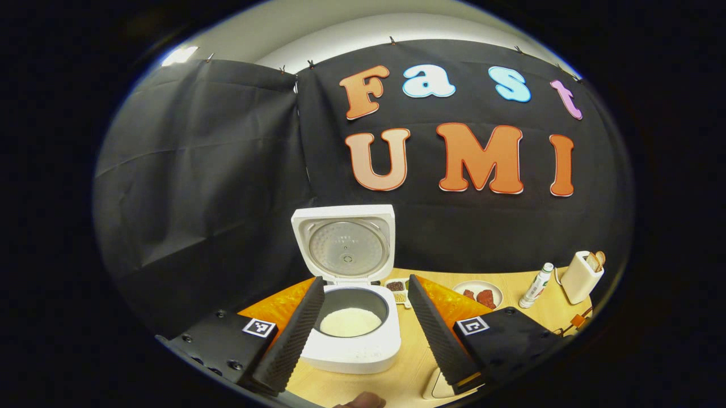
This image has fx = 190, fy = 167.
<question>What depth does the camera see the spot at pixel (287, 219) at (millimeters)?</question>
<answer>906 mm</answer>
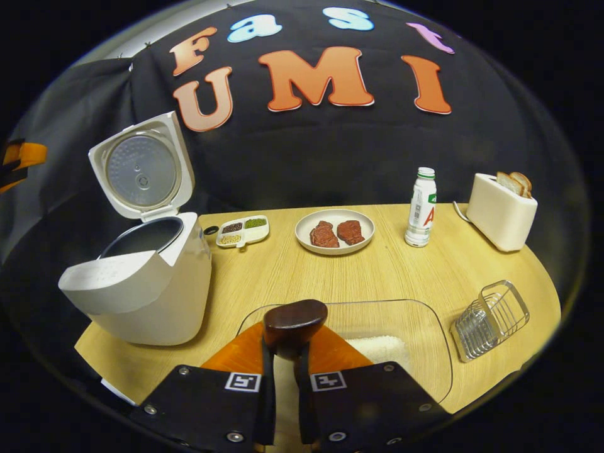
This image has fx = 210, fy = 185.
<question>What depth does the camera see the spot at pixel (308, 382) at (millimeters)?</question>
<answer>62 mm</answer>
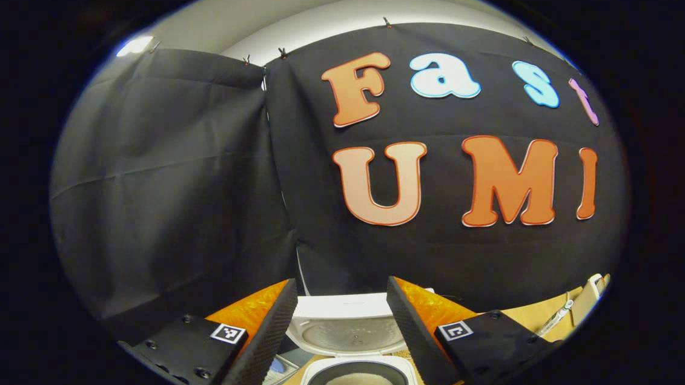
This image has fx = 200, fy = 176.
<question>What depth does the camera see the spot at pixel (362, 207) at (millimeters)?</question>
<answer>694 mm</answer>
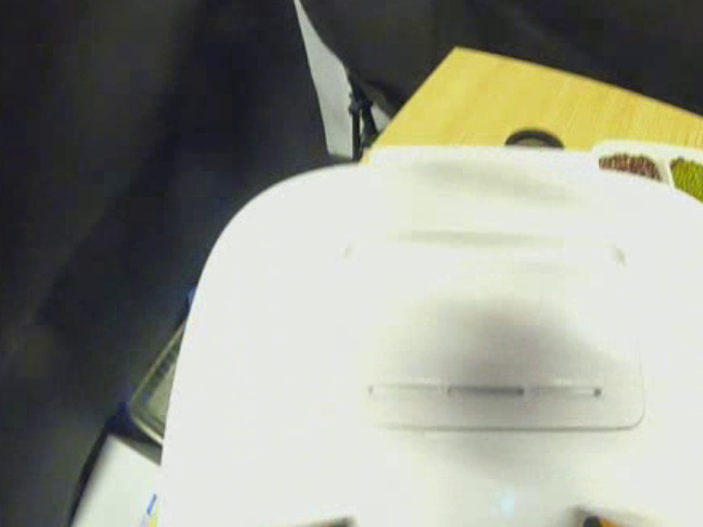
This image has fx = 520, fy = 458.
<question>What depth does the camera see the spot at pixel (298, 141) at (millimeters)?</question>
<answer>1125 mm</answer>
